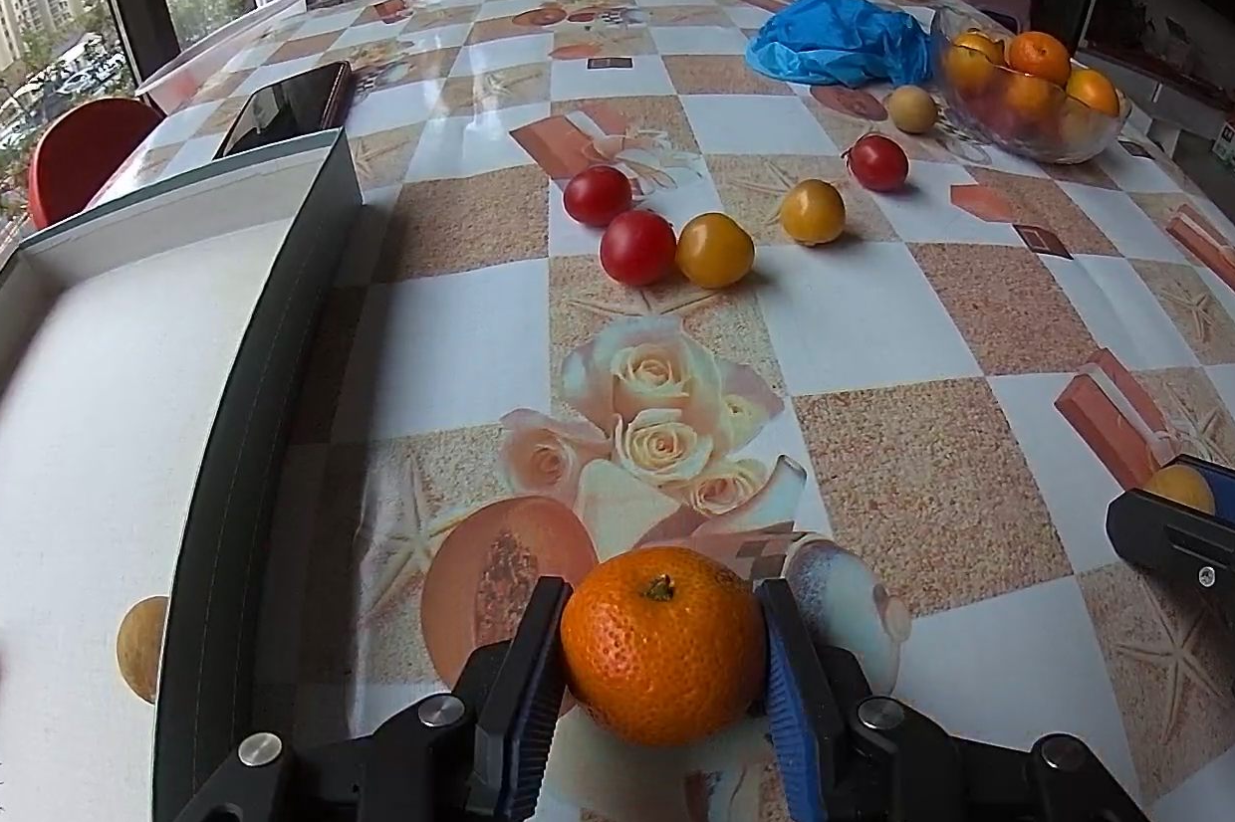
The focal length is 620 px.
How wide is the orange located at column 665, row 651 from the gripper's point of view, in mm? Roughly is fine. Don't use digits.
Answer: Thirty-four millimetres
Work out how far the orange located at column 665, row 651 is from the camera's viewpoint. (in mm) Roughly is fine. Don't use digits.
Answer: Ninety-one millimetres
